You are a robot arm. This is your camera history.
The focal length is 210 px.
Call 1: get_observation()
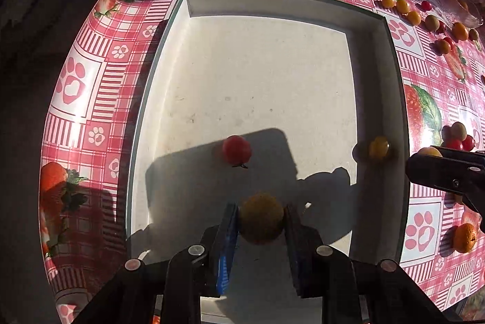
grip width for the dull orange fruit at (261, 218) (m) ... 0.024
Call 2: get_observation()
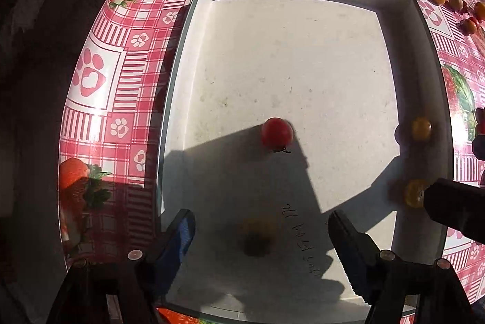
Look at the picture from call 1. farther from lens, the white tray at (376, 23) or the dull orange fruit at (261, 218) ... white tray
